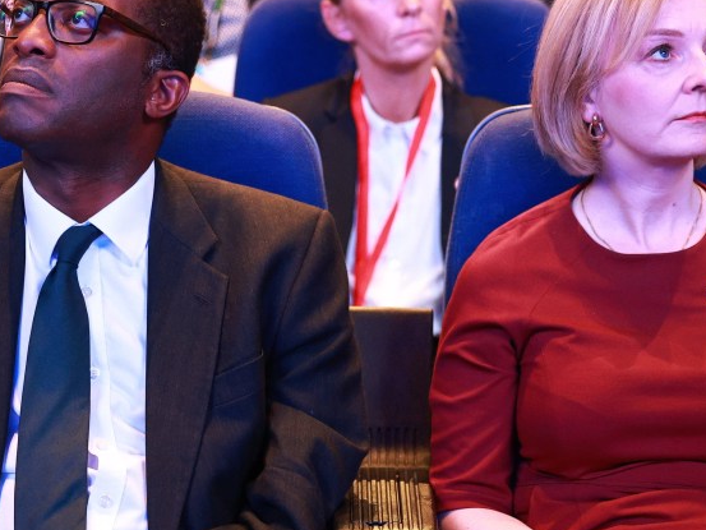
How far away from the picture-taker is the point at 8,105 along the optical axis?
203 cm

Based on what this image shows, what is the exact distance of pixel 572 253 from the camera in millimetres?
2164

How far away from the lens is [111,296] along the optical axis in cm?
205

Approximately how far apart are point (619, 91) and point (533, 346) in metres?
0.37

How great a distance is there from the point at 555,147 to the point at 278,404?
553 millimetres

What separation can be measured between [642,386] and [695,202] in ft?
0.97

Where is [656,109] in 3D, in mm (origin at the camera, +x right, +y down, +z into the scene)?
(408, -209, 2148)

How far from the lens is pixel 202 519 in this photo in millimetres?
1953

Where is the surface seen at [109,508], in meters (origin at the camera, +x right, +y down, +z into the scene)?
(-0.30, 0.30, 1.96)

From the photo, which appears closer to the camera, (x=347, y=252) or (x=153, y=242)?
(x=153, y=242)

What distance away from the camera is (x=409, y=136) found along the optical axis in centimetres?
321

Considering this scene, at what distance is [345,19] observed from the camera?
129 inches

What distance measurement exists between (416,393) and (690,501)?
1.41ft

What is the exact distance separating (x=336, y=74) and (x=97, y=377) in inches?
57.1

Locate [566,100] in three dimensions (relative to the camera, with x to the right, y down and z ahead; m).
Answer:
(0.29, -0.23, 2.21)

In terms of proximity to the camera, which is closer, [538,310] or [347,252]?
[538,310]

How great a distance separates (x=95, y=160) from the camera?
2.09 m

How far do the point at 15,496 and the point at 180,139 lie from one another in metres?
0.59

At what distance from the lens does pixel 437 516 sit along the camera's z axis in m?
2.12

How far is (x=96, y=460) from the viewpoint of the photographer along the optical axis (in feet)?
6.50
